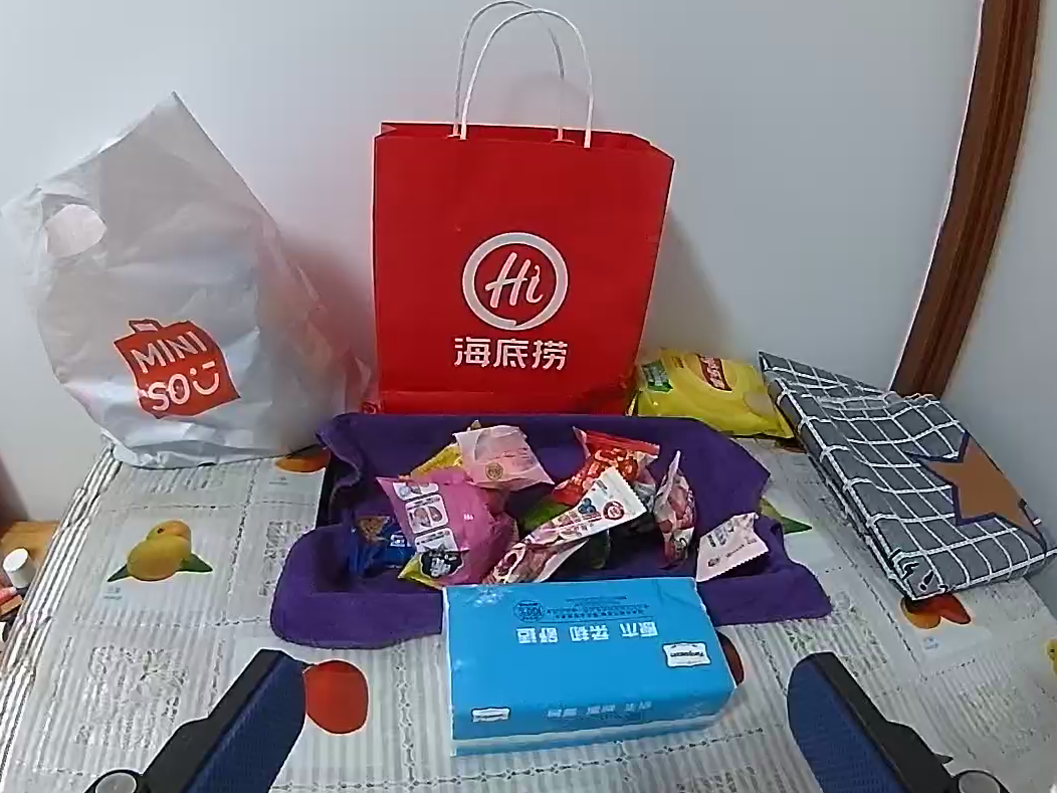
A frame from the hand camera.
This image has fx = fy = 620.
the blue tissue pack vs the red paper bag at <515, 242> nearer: the blue tissue pack
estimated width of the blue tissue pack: 91 mm
